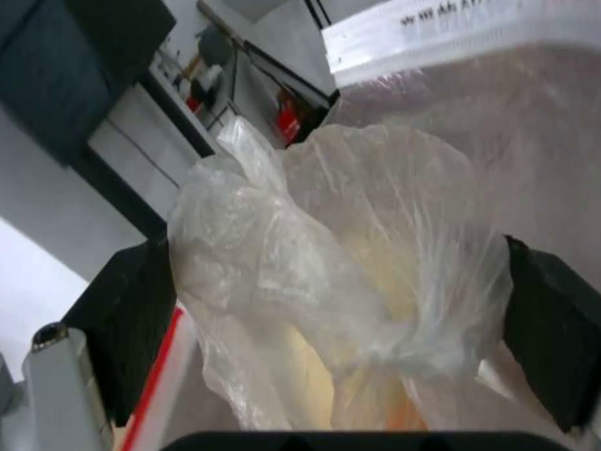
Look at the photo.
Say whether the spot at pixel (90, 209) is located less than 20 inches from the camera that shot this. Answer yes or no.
no

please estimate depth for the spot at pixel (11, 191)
25.0 inches

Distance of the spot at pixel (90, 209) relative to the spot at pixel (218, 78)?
56.6 inches

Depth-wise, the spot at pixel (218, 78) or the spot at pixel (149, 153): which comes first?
the spot at pixel (149, 153)

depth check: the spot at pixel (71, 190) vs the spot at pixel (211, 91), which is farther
the spot at pixel (211, 91)

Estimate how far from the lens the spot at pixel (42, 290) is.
26.7 inches

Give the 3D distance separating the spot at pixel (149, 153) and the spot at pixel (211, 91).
38.5 inches

